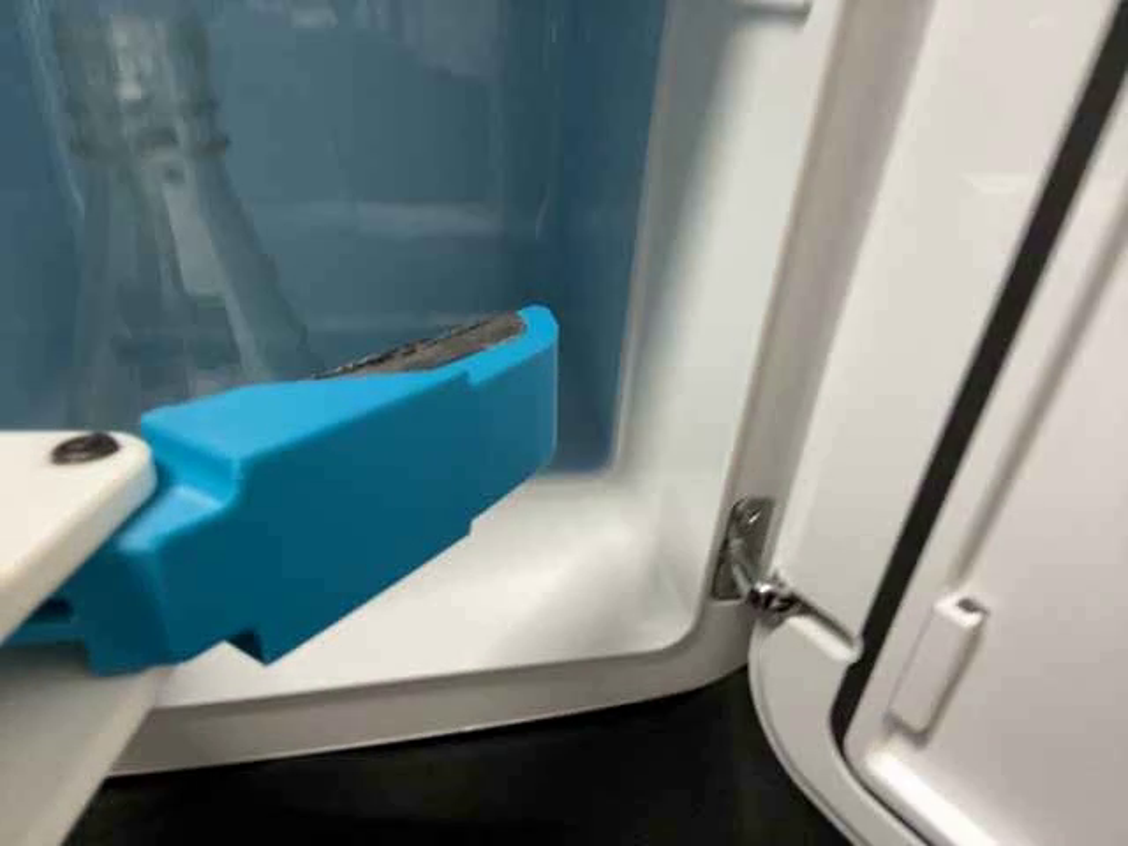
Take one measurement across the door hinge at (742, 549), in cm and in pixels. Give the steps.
Physical size ≈ 2.6 cm
Endpoints: (731, 509), (760, 612)
Size in the image = √((760 - 731)² + (612 - 509)²) = 107 px
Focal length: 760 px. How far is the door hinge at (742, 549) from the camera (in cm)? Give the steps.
Distance = focal length · physical size / size in the image = 760 · 2.6 / 107 = 18.5 cm
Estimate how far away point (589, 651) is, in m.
0.214
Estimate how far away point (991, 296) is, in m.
0.133
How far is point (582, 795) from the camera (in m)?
0.207
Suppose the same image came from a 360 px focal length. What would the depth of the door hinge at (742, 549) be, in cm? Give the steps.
Distance = focal length · physical size / size in the image = 360 · 2.6 / 107 = 8.7 cm
